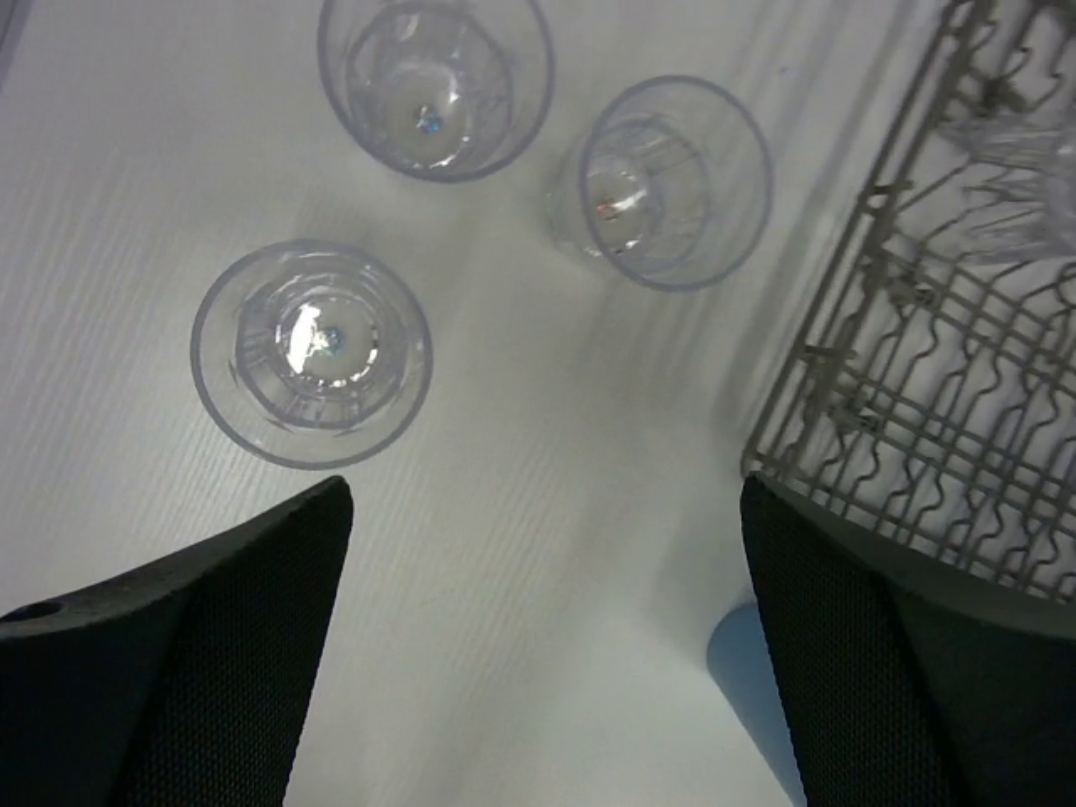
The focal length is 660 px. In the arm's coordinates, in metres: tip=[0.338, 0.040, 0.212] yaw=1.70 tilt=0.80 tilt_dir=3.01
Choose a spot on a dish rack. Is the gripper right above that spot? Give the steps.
Dish rack: pixel (920, 407)
Where the gripper would land: (445, 399)
Gap right in the image ~ 0.290 m
Gap up in the image ~ -0.013 m
Image right, in the arm's axes = (cos(yaw), sin(yaw)) = (cos(1.70), sin(1.70)) = (-0.129, 0.992)
Image up, in the arm's axes = (-sin(yaw), cos(yaw)) = (-0.992, -0.129)
Move = gap right * image right + gap up * image up = 0.290 * (-0.129, 0.992) + (-0.013) * (-0.992, -0.129) = (-0.025, 0.289) m
New position = tip + move = (0.338, 0.040) + (-0.025, 0.289) = (0.313, 0.329) m
Length of the move = sqrt((-0.025)**2 + 0.289**2) = 0.290 m
Lined up (within 0.02 m)? 0.290 >= 0.02, so no
